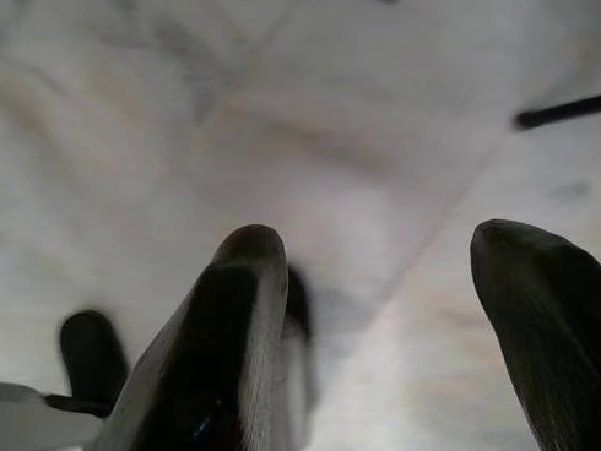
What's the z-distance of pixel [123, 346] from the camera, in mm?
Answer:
~654 mm
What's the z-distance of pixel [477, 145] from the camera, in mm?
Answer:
~627 mm
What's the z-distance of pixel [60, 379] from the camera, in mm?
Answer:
~659 mm
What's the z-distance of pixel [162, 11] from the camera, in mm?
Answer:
~653 mm
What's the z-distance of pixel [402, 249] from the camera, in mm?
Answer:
~634 mm
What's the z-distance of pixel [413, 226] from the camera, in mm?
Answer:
~632 mm
